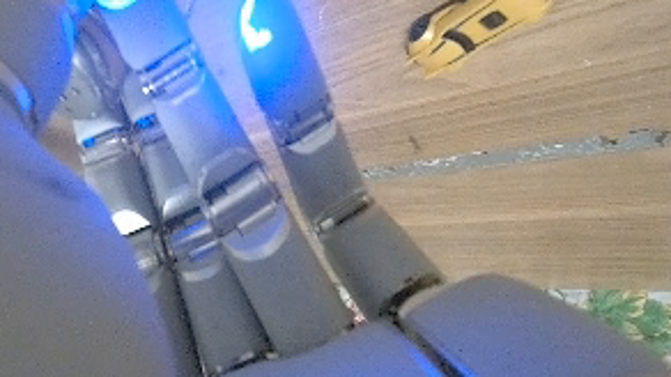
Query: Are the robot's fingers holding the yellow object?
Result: No, the yellow object is lying on the surface away from the fingers.
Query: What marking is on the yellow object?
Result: It has black markings, including a dark band and a dark squarish patch.
Query: Point (x=481, y=24) is how far from the camera? Roughly is fine.
Result: 27 cm, roughly.
Query: Determine the distance from point (x=610, y=35) to the spot near (x=479, y=12). Roughly is fine.
Result: roughly 7 cm
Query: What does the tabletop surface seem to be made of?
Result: It seems to be made of wood or a wood-look laminate.
Query: What depth would a depth sensor at the camera report for point (x=566, y=233)? Roughly is fine.
Result: I'd estimate 48 cm.
Query: Does the spot near (x=479, y=12) fall at a range of less than 45 cm from the camera? Return a boolean.
Result: true
